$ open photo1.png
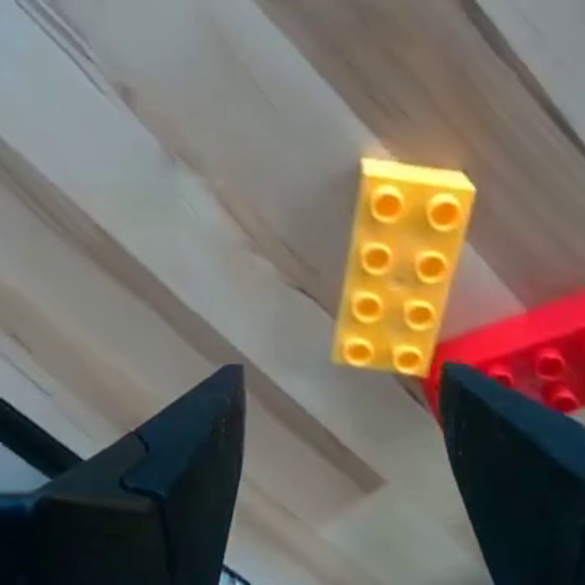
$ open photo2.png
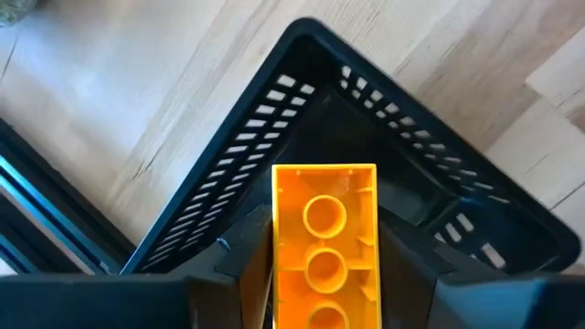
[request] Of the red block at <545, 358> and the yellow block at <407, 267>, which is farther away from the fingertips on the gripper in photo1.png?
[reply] the red block
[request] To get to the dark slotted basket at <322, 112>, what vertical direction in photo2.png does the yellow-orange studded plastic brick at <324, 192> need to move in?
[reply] up
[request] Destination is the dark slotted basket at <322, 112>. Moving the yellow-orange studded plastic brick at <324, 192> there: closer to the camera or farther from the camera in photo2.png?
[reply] farther
